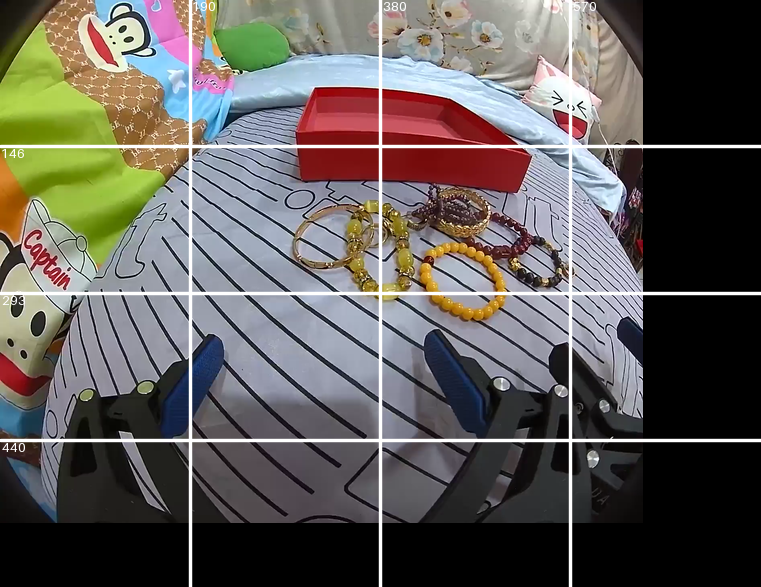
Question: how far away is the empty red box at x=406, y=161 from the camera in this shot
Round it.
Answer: 20 cm

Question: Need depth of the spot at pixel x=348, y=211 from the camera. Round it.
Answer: 19 cm

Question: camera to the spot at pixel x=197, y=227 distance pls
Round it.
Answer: 19 cm

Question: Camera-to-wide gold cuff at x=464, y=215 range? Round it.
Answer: 17 cm

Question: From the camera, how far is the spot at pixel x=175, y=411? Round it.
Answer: 6 cm

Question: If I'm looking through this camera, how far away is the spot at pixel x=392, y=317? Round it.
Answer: 13 cm

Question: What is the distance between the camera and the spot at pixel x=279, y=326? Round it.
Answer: 13 cm

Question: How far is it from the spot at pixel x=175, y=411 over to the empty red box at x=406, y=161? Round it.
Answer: 23 cm

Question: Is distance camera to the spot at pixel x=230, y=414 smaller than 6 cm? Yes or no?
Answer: no

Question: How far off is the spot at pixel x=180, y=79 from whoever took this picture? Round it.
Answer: 32 cm

